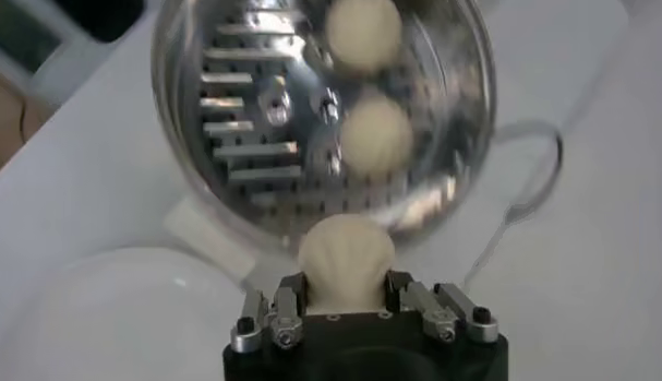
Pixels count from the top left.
What's the distance to the point at <238, 81> from the camera position? Answer: 0.343 m.
camera to the point at <359, 336> distance pls Answer: 0.149 m.
Need depth of the point at <464, 76> from the camera. Answer: 0.355 m.
Would you say the point at <327, 163> lies more than 0.7 m from where the camera is? Answer: Nope.
I need to know: is the point at <133, 227> nearer the camera than the point at <591, 35> is? Answer: Yep.
What's the camera's distance to the point at <539, 226>? Answer: 0.590 m.
